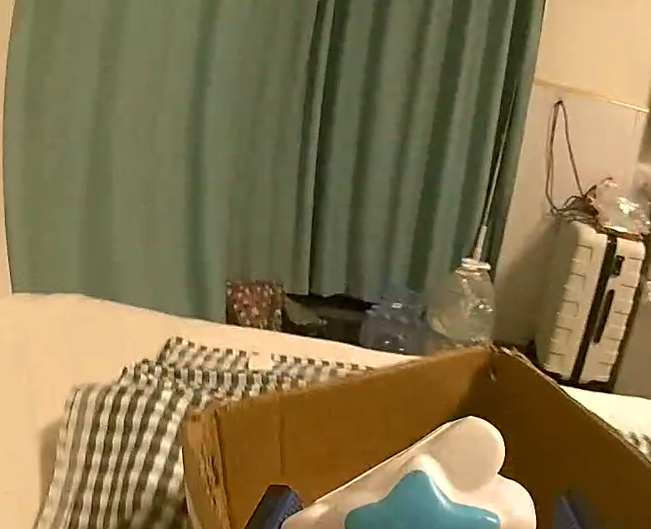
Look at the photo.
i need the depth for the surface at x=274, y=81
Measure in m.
1.86 meters.
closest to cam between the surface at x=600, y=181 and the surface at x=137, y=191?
The surface at x=137, y=191.
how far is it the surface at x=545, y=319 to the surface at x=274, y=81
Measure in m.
1.37 meters.
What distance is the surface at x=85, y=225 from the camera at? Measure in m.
0.94 meters.
